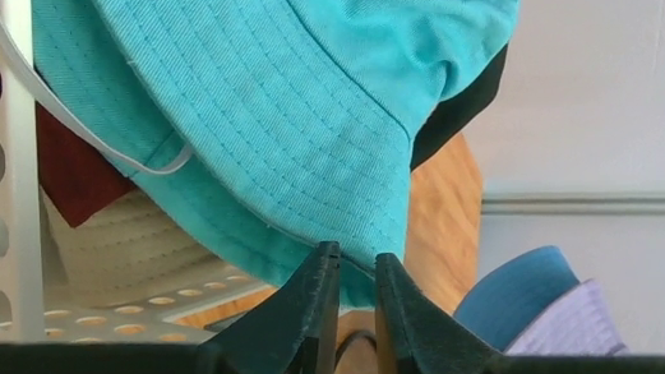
I need the distance between the fingertips and the beige hat at pixel (128, 252). Report lengths in millimetres. Digits only. Answer: 79
Please estimate how far the blue hat at pixel (523, 281) lies ahead of the gripper tips along its pointing axis. Report lengths in millimetres. Digits only. Answer: 118
Left/right offset of the blue hat at pixel (523, 281) with respect to the end effector? Report lengths in millimetres. Digits only. Use signs: + is right. Answer: 112
